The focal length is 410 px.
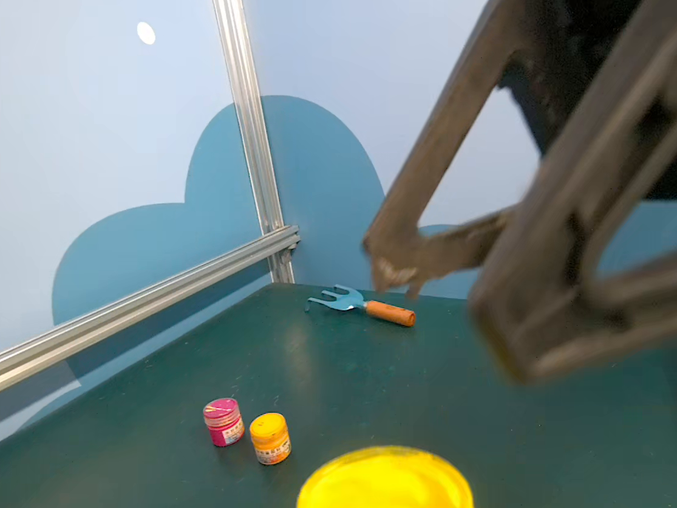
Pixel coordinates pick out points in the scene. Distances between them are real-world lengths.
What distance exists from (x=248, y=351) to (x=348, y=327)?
140 millimetres

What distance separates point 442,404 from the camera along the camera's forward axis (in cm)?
40.0

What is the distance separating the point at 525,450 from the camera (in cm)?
32.6

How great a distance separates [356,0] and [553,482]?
0.62 meters

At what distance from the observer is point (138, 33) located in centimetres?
60.6

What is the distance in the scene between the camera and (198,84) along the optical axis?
2.241 feet

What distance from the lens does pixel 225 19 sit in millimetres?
707

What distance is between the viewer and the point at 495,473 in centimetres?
30.9

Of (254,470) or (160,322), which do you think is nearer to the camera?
(254,470)

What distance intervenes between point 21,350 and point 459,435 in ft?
1.52

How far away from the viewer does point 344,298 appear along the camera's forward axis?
0.65 metres

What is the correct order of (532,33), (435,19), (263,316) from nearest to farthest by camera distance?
(532,33) < (435,19) < (263,316)

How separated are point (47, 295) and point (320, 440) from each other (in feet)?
1.22

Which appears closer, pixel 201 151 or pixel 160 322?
pixel 160 322

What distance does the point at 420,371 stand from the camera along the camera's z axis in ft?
1.50

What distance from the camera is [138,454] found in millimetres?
397

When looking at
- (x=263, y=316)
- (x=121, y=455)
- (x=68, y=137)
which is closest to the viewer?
(x=121, y=455)

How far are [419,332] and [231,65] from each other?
501 mm

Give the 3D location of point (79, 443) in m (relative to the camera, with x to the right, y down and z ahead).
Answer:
(-0.263, 0.184, 0.429)

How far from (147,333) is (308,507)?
0.60 meters

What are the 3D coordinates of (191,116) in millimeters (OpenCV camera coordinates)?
(-215, -184, 675)

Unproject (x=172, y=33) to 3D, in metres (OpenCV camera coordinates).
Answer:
(-0.225, -0.278, 0.646)

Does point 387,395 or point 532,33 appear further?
point 387,395
